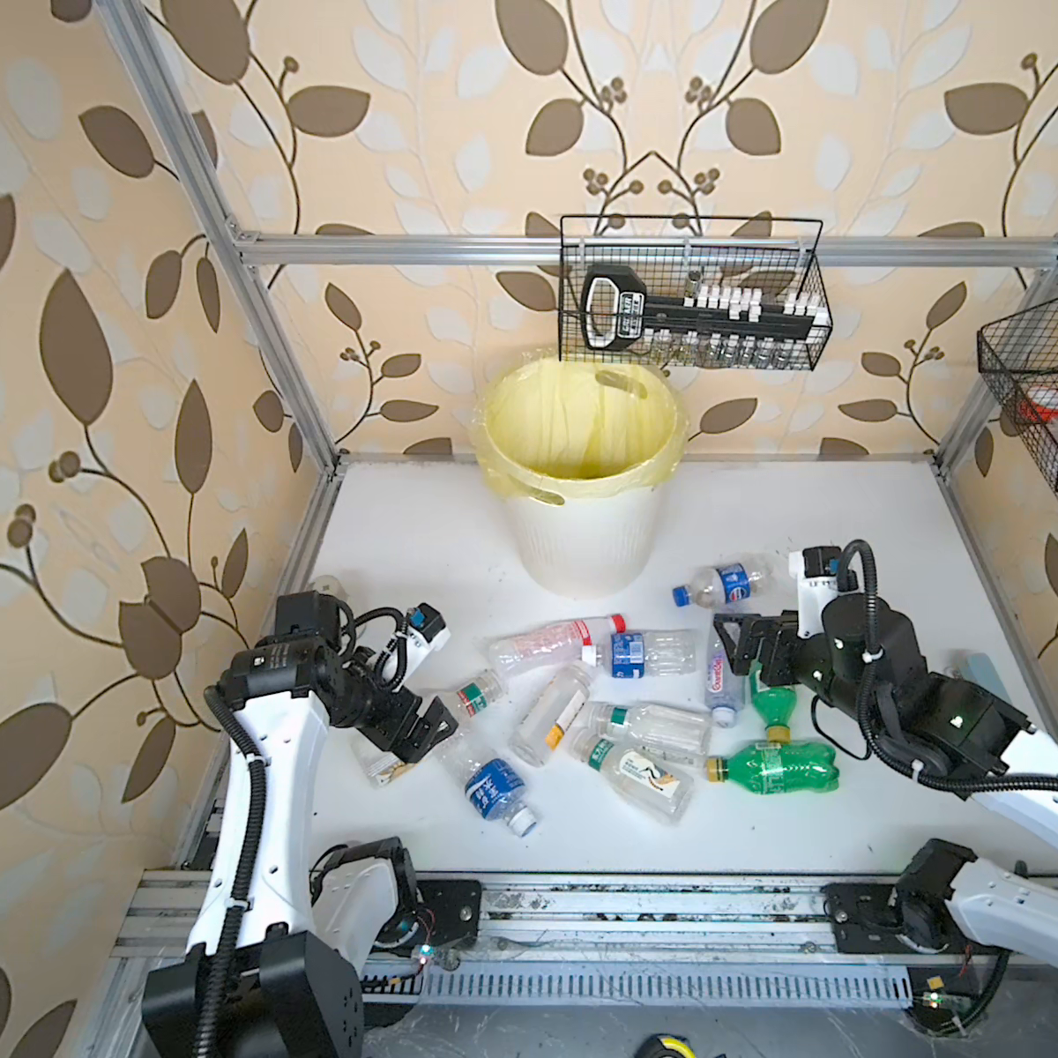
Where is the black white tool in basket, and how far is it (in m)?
(620, 313), 0.854 m
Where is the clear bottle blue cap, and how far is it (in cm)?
(739, 581), 99.2 cm
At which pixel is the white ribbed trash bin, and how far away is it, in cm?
(599, 544), 92.4 cm
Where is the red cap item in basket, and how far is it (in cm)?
(1045, 403), 81.7 cm
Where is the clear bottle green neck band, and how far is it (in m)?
(674, 735), 0.877 m
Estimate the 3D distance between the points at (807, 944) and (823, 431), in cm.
81.6
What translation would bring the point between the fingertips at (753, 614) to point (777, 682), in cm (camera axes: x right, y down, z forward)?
0.1, 5.6, -9.5
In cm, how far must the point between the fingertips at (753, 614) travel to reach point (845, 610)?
19.2
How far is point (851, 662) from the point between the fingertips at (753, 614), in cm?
21.3
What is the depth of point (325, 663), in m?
0.551
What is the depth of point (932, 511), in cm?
115.2
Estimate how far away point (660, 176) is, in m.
0.868
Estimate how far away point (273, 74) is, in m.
0.786
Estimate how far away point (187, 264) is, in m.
0.862
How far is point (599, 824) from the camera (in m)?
0.833
